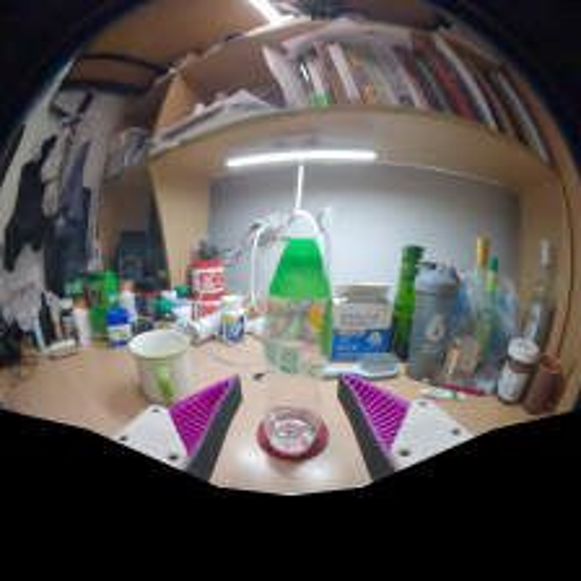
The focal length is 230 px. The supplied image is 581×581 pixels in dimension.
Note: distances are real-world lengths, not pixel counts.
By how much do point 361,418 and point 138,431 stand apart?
110 mm

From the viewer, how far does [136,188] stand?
0.621m

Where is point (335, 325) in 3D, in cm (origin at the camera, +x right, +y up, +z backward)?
(8.8, -7.0, -43.0)

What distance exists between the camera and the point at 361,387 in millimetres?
125

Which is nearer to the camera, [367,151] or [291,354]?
[291,354]

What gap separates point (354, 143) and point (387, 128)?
0.320 feet

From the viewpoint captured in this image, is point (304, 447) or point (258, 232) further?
point (258, 232)

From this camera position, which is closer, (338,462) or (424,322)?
(338,462)

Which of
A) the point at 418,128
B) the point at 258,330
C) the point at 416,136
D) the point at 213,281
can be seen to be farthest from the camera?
the point at 213,281

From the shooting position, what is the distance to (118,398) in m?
0.247

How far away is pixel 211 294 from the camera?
0.606 metres

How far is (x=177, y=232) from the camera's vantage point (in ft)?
1.866

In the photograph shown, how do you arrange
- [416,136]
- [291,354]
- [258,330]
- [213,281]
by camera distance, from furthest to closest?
[213,281]
[258,330]
[416,136]
[291,354]

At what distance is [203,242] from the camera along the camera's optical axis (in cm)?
59.1

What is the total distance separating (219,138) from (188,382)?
1.423ft

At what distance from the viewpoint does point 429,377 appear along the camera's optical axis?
0.348 m

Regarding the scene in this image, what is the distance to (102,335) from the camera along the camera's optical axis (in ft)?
1.316

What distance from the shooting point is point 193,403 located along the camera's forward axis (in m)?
0.104

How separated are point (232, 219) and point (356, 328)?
0.568 meters

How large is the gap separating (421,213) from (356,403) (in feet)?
2.047

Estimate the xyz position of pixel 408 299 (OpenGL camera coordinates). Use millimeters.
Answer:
(245, -22, -427)

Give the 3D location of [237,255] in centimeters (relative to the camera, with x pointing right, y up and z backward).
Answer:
(-14.9, 9.4, -62.0)

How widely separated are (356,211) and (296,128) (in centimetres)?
35.9
